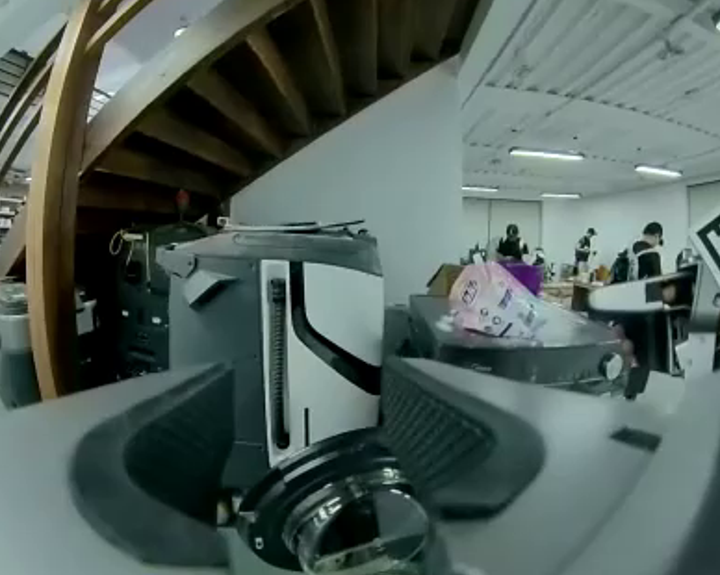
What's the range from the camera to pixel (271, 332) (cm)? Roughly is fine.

Around 73 cm.

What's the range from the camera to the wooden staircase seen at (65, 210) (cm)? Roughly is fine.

Around 69 cm.

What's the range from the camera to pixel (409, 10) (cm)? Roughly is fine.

Around 97 cm.

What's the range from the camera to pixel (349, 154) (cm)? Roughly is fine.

Around 185 cm.

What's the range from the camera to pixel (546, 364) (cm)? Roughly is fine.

Around 65 cm.

